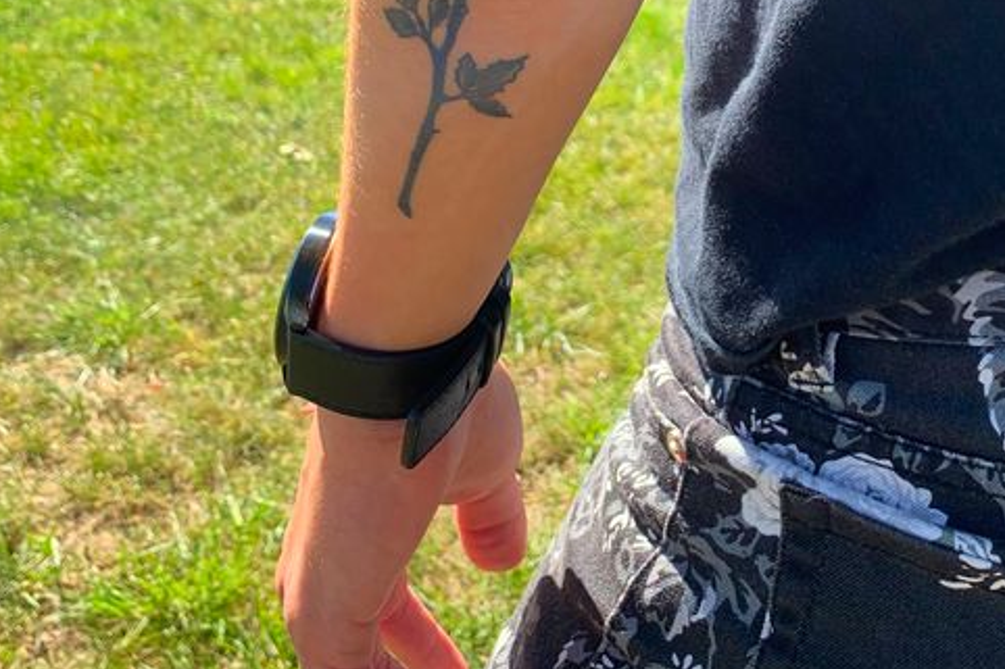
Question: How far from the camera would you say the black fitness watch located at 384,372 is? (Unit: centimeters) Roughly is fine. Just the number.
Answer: 55

